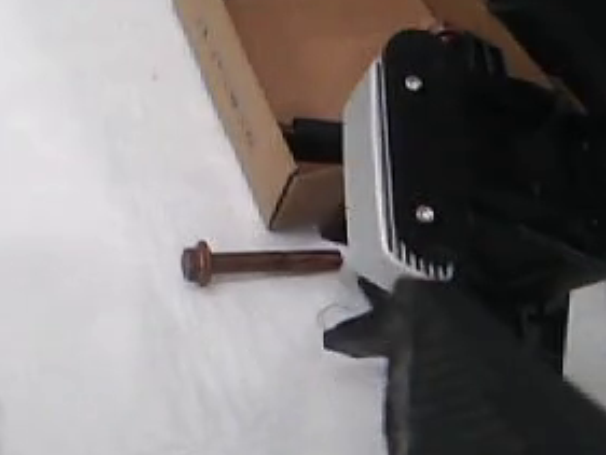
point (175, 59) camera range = 54.1 cm.
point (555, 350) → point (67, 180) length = 22.6 cm.
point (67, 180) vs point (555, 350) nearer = Point (555, 350).
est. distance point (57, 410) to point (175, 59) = 19.6 cm.
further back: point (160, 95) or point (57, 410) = Point (160, 95).
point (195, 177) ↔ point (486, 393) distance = 41.7 cm.
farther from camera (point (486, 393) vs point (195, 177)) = Point (195, 177).
